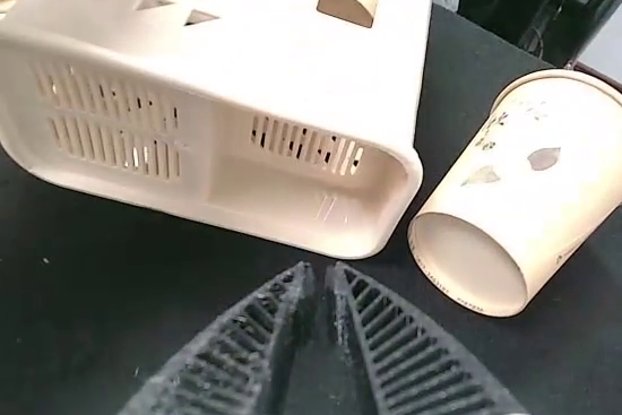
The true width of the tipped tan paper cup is 60 mm.
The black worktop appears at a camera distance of 187 mm.
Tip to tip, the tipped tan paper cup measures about 107 mm.
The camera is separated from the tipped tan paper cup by 187 mm.
